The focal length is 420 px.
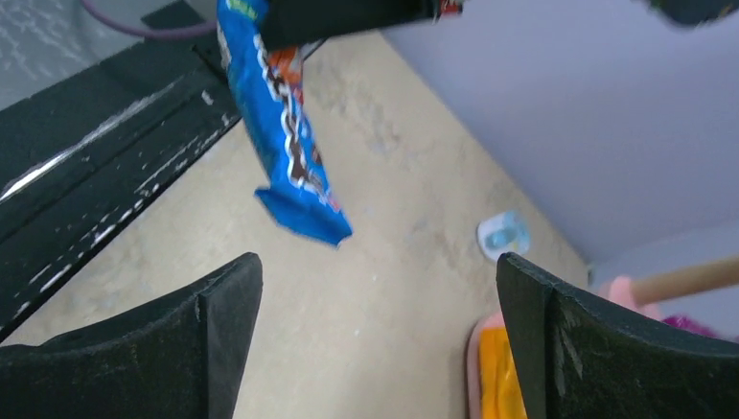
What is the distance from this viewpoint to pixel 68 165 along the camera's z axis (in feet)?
1.05

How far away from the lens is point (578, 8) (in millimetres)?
615

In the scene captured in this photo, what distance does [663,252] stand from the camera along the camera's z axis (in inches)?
31.98

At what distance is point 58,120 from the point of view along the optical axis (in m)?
0.33

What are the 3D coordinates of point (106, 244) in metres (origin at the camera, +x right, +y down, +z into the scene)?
(-0.201, 0.027, 0.322)

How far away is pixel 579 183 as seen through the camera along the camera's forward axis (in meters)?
0.81

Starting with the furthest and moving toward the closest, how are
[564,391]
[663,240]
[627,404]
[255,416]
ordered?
1. [663,240]
2. [255,416]
3. [564,391]
4. [627,404]

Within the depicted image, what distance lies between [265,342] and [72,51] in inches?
11.64

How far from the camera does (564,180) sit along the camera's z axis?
811 mm

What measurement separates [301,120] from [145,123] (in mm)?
255

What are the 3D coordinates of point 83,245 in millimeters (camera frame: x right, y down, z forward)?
(-210, 27, 309)

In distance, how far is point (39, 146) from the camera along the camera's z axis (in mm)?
312

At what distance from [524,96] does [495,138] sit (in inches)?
3.96

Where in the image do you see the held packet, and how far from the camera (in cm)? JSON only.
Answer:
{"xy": [287, 126], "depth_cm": 17.0}

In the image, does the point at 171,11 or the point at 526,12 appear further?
the point at 526,12

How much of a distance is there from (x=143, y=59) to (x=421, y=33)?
18.40 inches

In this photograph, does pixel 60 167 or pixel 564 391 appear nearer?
pixel 564 391

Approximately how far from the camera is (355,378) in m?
0.41
